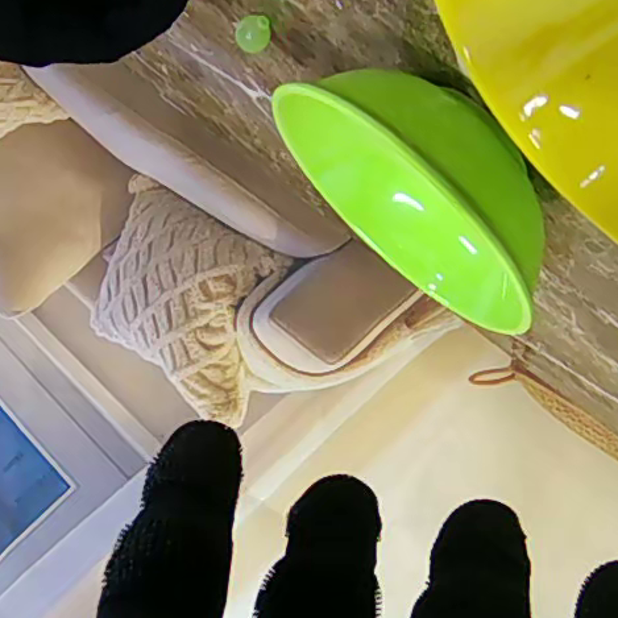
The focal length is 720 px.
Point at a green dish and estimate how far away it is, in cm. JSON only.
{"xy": [411, 161], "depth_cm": 24.6}
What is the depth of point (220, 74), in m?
0.492
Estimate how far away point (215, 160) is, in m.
0.673
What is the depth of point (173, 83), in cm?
60.6
